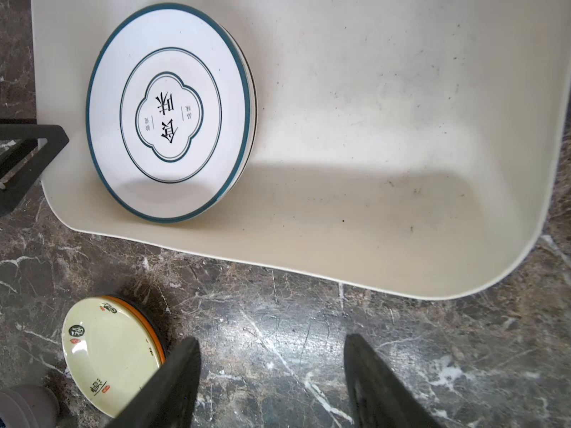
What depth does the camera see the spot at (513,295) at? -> Approx. 7.6 inches
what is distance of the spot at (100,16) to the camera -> Approx. 9.4 inches
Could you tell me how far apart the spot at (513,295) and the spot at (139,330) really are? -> Approx. 14.2 inches
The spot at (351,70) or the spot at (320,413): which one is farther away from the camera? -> The spot at (320,413)
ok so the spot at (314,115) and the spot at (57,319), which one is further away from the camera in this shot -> The spot at (57,319)
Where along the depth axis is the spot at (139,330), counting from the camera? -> Approx. 10.8 inches
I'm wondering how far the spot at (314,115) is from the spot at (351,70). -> Approx. 1.7 inches
